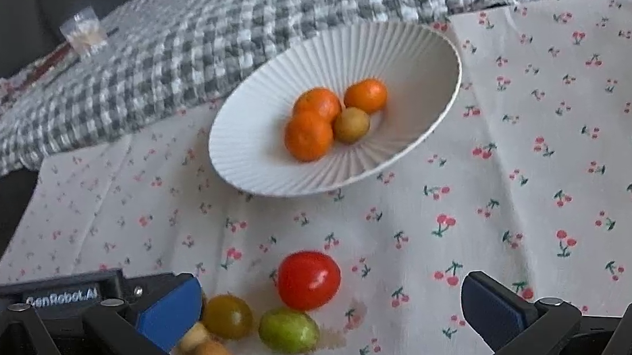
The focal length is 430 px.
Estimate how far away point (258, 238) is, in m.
0.310
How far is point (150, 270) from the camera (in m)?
0.328
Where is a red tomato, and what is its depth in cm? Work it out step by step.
Location: (307, 276)
Edges: (277, 281), (340, 281)
Size in pixels = 340 - 277 = 63 px
True size ~ 3.7 cm
Distance from the camera = focal length * true size / size in pixels = 430 * 3.7 / 63 = 25.3 cm
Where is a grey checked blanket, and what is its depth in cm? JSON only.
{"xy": [189, 40], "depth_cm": 49.0}
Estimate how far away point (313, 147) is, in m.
0.314
